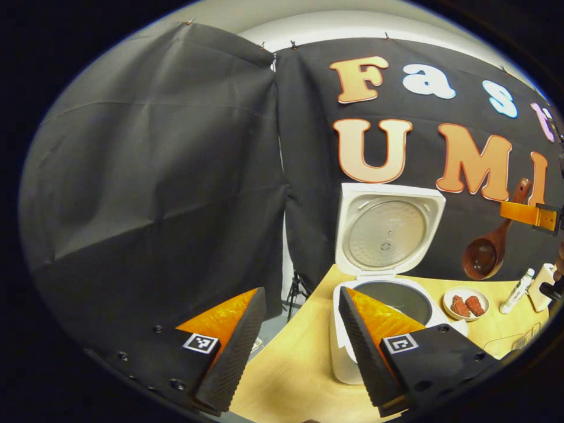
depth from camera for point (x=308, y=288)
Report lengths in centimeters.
112.8
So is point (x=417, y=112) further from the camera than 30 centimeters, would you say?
yes
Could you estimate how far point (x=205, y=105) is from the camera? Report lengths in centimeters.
53.5
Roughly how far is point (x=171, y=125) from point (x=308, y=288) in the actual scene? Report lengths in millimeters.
1209
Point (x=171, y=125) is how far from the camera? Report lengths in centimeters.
45.7
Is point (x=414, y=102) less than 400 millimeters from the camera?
no
